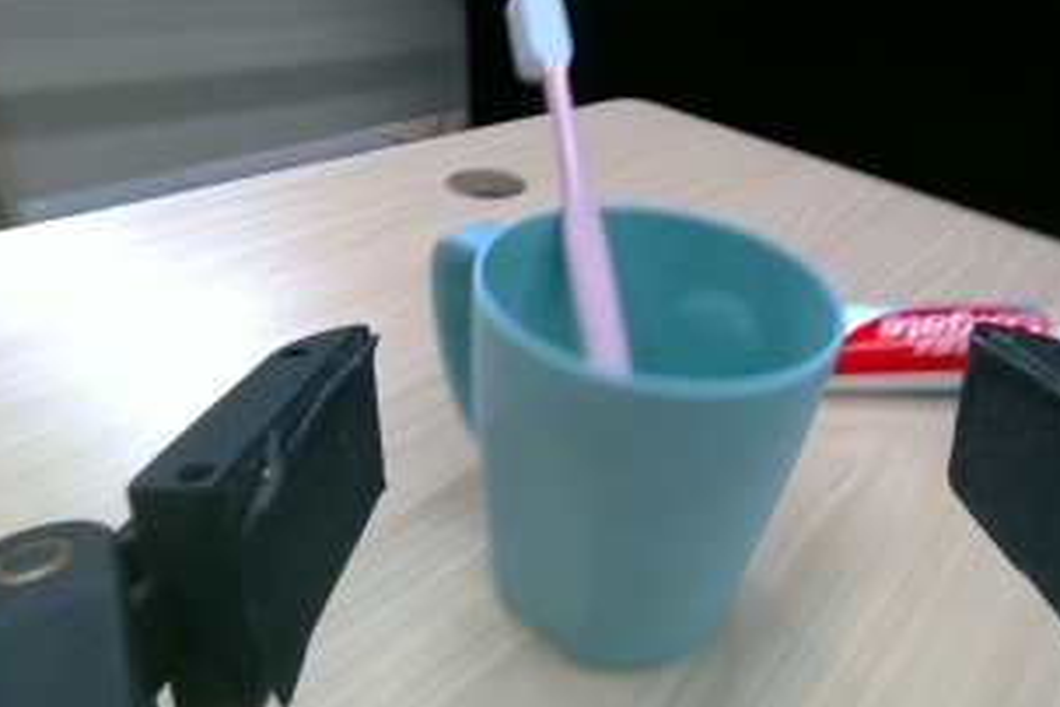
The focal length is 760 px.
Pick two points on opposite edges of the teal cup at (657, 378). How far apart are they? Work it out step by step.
Physical size ≈ 12.2 cm
Opposite edges: (657, 208), (657, 663)
Size in pixels = 663 - 208 = 455 px
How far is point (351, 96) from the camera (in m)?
1.551
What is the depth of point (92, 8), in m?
1.147
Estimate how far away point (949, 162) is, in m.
1.031
